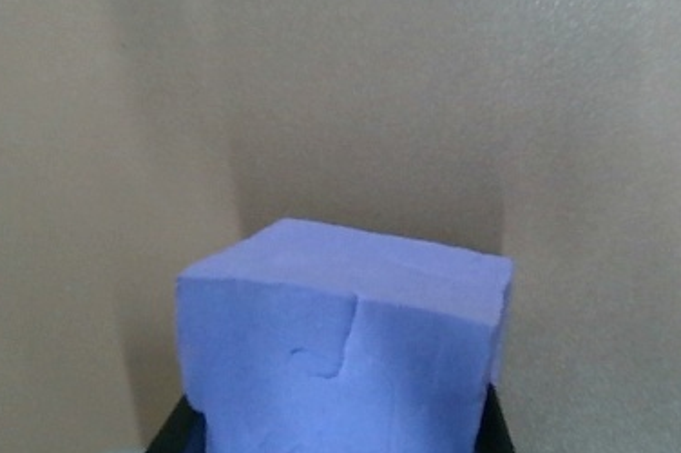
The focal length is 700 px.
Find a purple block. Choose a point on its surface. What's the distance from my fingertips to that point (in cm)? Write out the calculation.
Where the fingertips would meet: at (342, 439), depth ≈ 16.4 cm
Purple block: at (341, 348), depth ≈ 13.0 cm
Ahead = object depth - fingertip depth = 13.0 - 16.4 = -3.4 cm
Right of the fingertips ≈ 0.2 cm
Down from the fingertips ≈ -3.0 cm
Straight-line distance = √(ahead² + right² + down²) = √((-3.4)² + 0.2² + (-3.0)²) = 4.5 cm
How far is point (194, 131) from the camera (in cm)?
20.7
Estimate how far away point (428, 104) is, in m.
0.19
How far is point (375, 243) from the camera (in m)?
0.18
